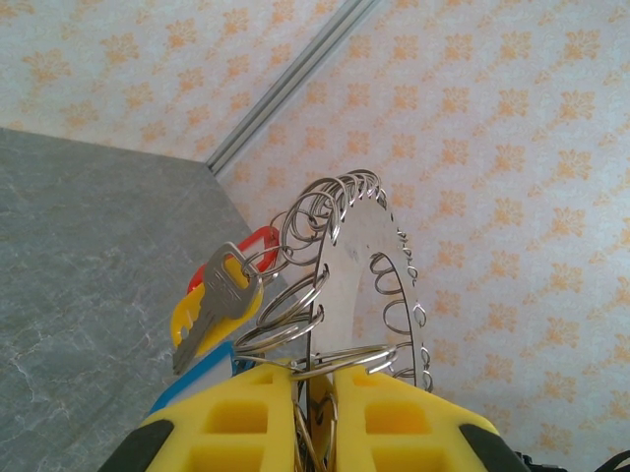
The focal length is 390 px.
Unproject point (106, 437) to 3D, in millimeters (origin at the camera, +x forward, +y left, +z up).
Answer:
(363, 192, -190)

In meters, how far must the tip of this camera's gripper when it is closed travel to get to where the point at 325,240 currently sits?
0.04

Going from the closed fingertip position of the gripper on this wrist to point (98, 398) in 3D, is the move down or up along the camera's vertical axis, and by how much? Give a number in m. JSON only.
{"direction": "down", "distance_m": 0.126}

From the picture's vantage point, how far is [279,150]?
858 mm

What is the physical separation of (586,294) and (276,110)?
0.68m

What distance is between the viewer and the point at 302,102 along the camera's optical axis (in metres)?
0.83

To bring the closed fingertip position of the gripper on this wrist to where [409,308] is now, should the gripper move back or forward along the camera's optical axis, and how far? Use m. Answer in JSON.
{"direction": "forward", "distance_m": 0.089}

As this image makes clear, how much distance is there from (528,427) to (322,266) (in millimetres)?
772

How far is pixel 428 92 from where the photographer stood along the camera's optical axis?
0.72 metres

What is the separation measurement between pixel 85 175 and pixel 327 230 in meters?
0.58

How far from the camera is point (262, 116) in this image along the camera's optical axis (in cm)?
84.4

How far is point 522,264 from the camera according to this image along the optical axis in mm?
669

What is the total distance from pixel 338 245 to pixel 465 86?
698 mm

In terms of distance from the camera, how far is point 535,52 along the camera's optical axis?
640 mm

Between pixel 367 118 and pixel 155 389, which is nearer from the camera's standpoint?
pixel 155 389

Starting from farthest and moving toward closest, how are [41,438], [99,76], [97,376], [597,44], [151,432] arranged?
[597,44] → [99,76] → [97,376] → [41,438] → [151,432]

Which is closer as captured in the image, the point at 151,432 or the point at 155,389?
the point at 151,432

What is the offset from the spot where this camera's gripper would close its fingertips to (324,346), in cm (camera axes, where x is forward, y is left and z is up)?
(-0.4, -0.2, 0.9)

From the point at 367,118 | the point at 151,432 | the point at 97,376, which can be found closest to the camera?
the point at 151,432

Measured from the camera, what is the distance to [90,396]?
375 mm

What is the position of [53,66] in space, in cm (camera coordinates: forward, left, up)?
(50.4, 33.8, 22.5)

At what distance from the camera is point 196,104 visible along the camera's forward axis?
0.73 m

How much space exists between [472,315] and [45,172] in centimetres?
71.8

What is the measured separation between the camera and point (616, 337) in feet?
2.03

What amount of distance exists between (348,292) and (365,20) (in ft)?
2.60

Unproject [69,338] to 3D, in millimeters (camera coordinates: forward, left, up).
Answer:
(396, 249, -105)

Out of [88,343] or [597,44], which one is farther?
[597,44]
